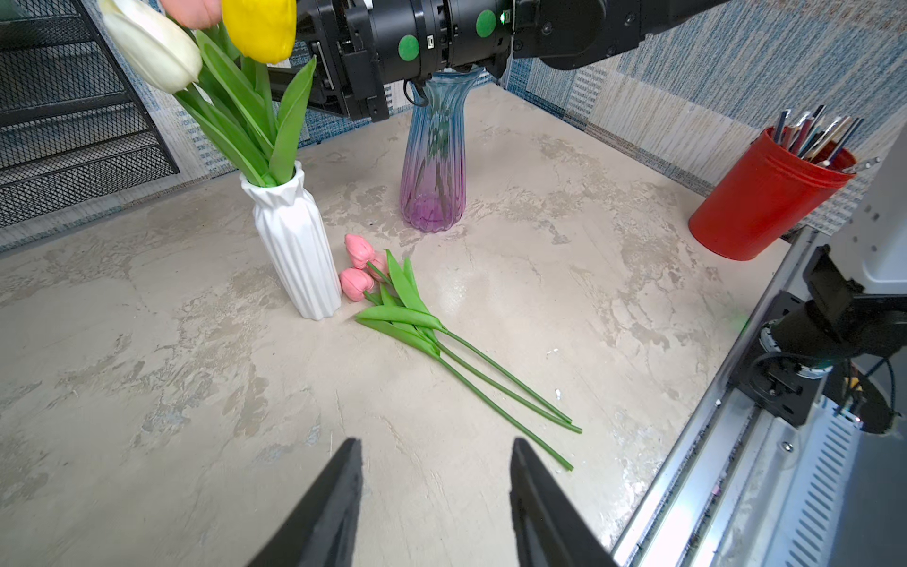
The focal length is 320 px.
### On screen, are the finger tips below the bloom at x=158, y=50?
yes

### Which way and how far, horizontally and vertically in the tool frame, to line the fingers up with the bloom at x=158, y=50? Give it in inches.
left by 5.6 inches and up by 4.4 inches

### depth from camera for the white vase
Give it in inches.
approximately 11.1 inches

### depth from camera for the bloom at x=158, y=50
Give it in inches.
approximately 6.3 inches

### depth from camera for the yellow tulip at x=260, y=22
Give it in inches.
approximately 6.0 inches

